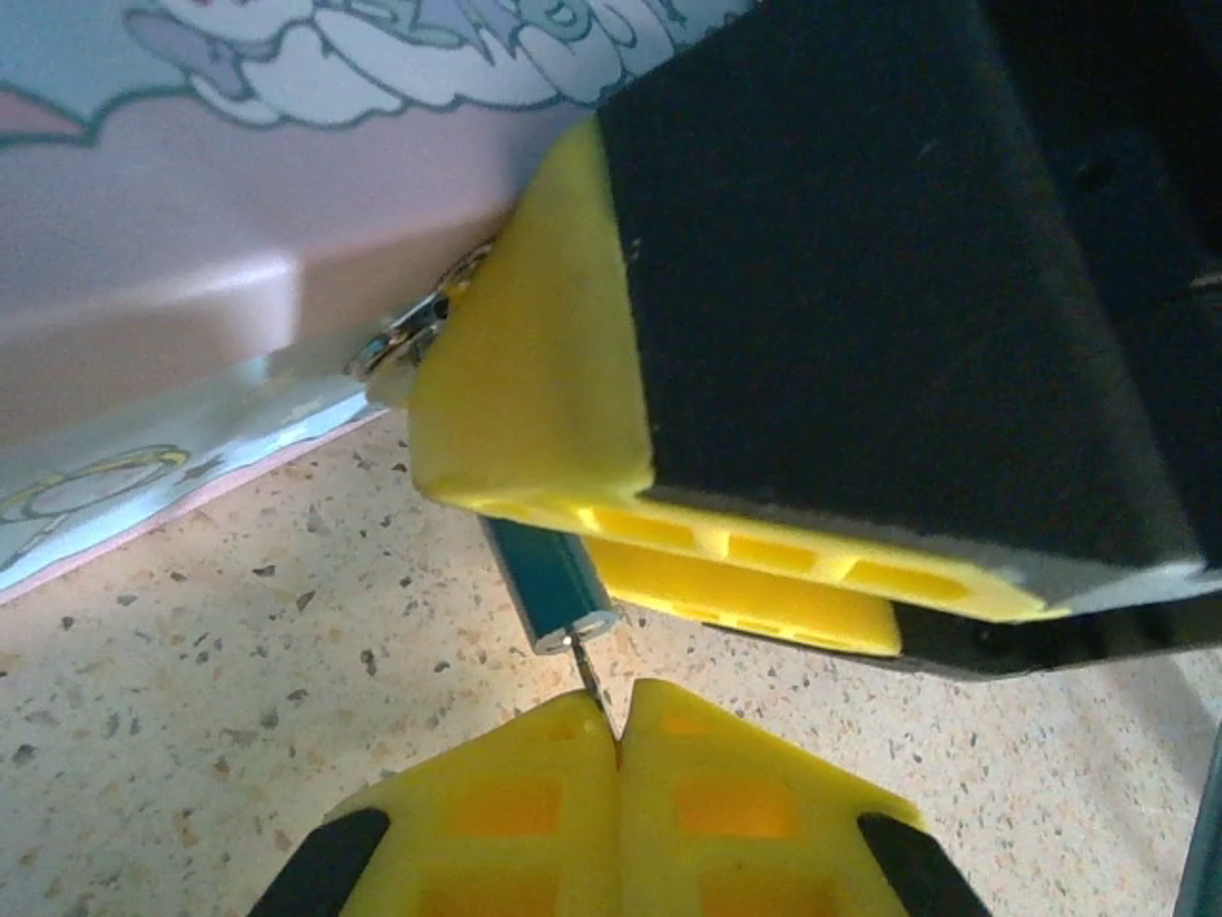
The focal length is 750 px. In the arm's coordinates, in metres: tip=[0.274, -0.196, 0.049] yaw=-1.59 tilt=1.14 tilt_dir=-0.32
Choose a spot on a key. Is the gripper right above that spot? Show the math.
Key: pixel (594, 688)
Spot straight below the gripper: (620, 736)
Offset right in the picture: about -0.006 m
Offset up in the picture: about 0.004 m
Picture right, in the arm's axes = (cos(yaw), sin(yaw)) = (cos(-1.59), sin(-1.59)) = (-0.019, -1.000)
Picture up, in the arm's axes = (-sin(yaw), cos(yaw)) = (1.000, -0.019)
Move = offset right * picture right + offset up * picture up = -0.006 * (-0.019, -1.000) + 0.004 * (1.000, -0.019) = (0.004, 0.006) m
Target = tip + move = (0.274, -0.196) + (0.004, 0.006) = (0.278, -0.190) m
Distance to move = sqrt(0.004^2 + 0.006^2) = 0.007 m
Lined up (within 0.02 m)? 0.007 < 0.02, so yes
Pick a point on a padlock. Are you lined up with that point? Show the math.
Padlock: pixel (543, 581)
Spot straight below the gripper: (620, 736)
Offset right in the picture: about -0.013 m
Offset up in the picture: about 0.017 m
Picture right, in the arm's axes = (cos(yaw), sin(yaw)) = (cos(-1.59), sin(-1.59)) = (-0.019, -1.000)
Picture up, in the arm's axes = (-sin(yaw), cos(yaw)) = (1.000, -0.019)
Move = offset right * picture right + offset up * picture up = -0.013 * (-0.019, -1.000) + 0.017 * (1.000, -0.019) = (0.017, 0.013) m
Target = tip + move = (0.274, -0.196) + (0.017, 0.013) = (0.291, -0.183) m
Distance to move = sqrt(0.017^2 + 0.013^2) = 0.021 m
Lined up (within 0.02 m)? 0.021 >= 0.02, so no
